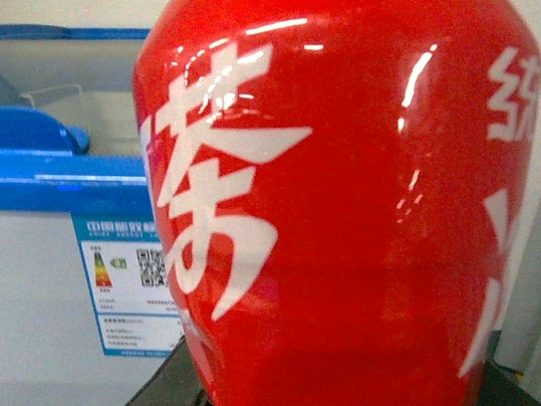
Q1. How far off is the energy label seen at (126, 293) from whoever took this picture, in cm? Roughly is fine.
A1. around 22 cm

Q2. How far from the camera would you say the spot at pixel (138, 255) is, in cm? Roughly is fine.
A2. around 21 cm

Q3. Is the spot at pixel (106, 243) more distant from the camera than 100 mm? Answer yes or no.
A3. yes

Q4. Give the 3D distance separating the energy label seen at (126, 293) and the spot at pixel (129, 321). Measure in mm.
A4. around 20 mm

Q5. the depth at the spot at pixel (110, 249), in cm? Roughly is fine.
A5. around 21 cm

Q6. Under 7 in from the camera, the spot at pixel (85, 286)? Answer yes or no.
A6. no

